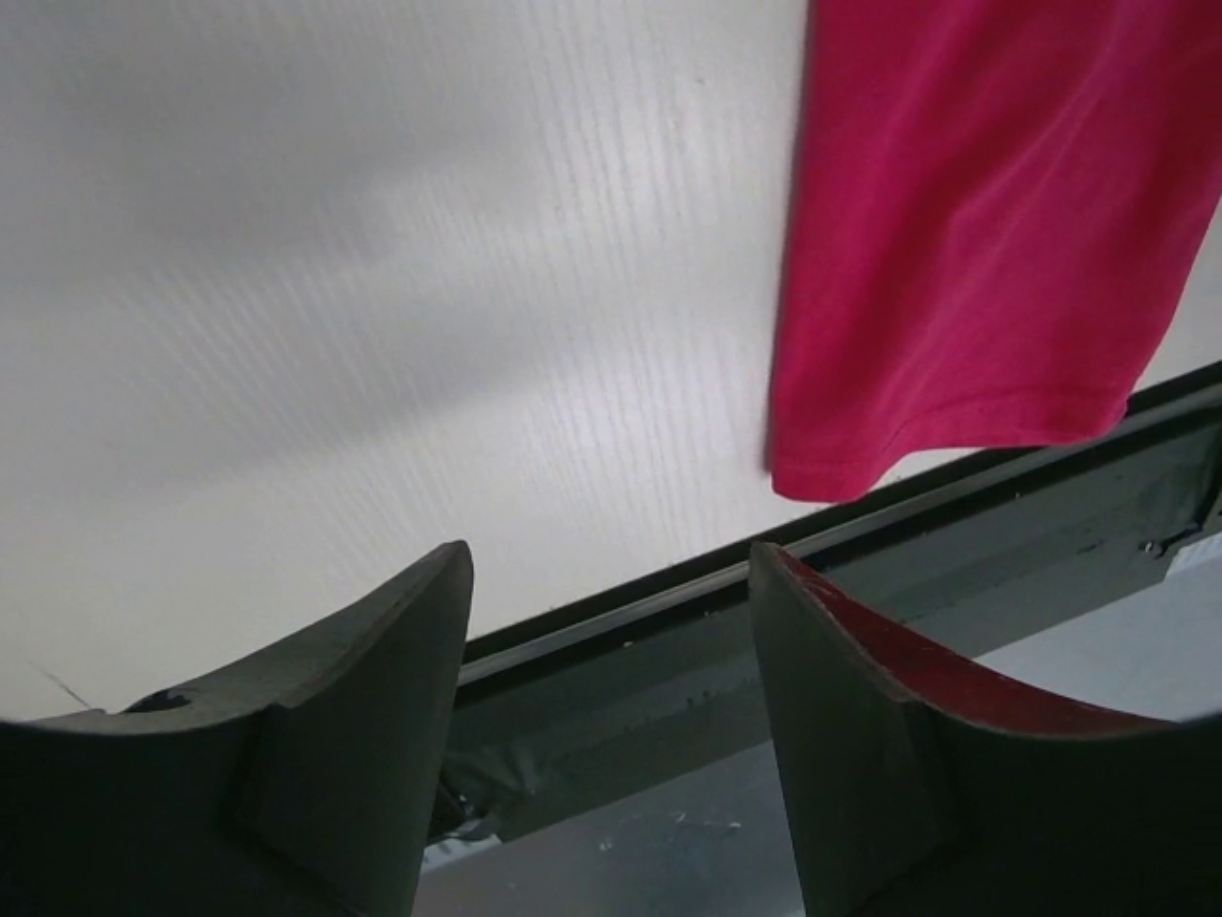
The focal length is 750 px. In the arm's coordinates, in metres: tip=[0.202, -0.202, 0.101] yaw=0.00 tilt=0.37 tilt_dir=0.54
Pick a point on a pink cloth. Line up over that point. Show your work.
Pink cloth: at (1007, 176)
Spot straight below the gripper: (512, 343)
Error right in the picture ~ 0.137 m
Error up in the picture ~ 0.040 m
Picture right, in the arm's axes = (cos(yaw), sin(yaw)) = (cos(0.00), sin(0.00)) = (1.000, 0.000)
Picture up, in the arm's axes = (-sin(yaw), cos(yaw)) = (0.000, 1.000)
Move = error right * picture right + error up * picture up = 0.137 * (1.000, 0.000) + 0.040 * (0.000, 1.000) = (0.137, 0.040) m
New position = tip + move = (0.202, -0.202) + (0.137, 0.040) = (0.339, -0.162) m
Distance to move = sqrt(0.137**2 + 0.040**2) = 0.143 m
Lined up before the move (within 0.02 m)? 0.143 >= 0.02, so no
